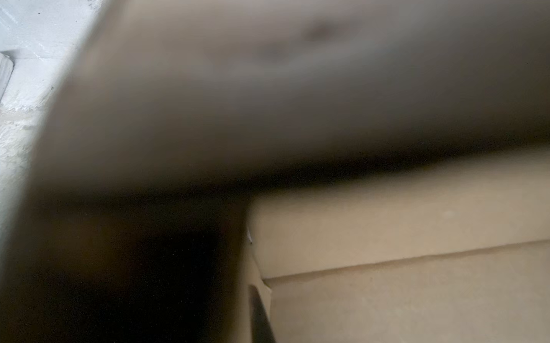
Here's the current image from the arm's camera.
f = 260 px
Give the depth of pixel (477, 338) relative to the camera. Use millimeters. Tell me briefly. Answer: 151 mm, roughly.
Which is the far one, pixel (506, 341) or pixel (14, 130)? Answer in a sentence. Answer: That would be pixel (14, 130).
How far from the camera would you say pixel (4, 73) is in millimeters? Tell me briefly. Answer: Approximately 202 mm.
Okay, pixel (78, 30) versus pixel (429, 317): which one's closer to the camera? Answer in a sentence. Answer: It's pixel (429, 317).
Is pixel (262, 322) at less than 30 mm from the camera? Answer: no
